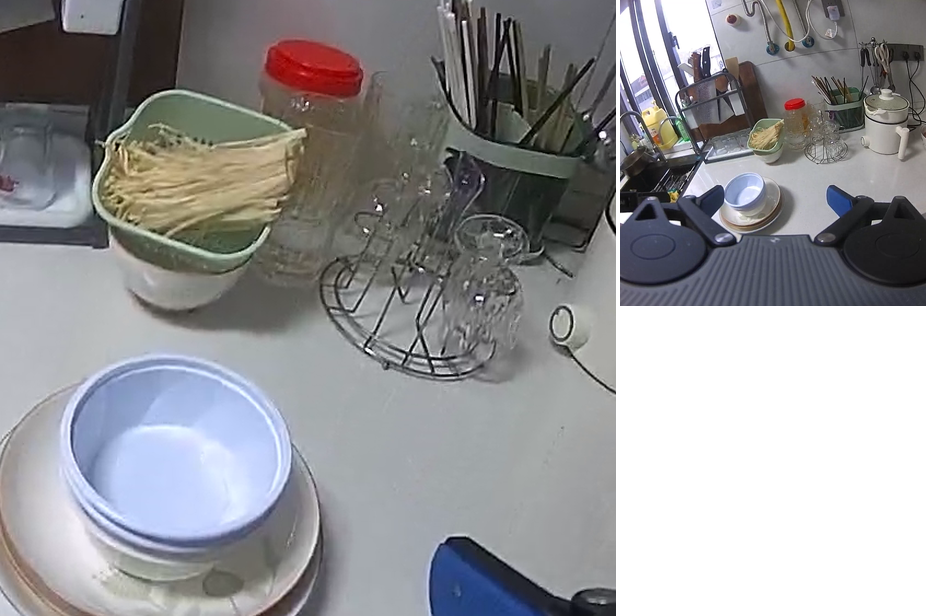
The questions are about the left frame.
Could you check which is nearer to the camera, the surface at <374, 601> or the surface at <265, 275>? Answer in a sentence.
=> Out of the surface at <374, 601> and the surface at <265, 275>, closest to the camera is the surface at <374, 601>.
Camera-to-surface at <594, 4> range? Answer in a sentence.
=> The surface at <594, 4> lies at roughly 81 centimeters from the camera.
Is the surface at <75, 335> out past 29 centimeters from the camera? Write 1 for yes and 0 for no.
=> 1
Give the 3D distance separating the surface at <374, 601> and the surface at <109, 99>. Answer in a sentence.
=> The Euclidean distance from the surface at <374, 601> to the surface at <109, 99> measures 45 centimeters.
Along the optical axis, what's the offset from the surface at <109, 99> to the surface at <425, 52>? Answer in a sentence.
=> The distance from the camera to the surface at <425, 52> exceeds that to the surface at <109, 99> by 14 centimeters.
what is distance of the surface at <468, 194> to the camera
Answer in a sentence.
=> Judging by eye, the surface at <468, 194> is 74 centimeters from the camera.
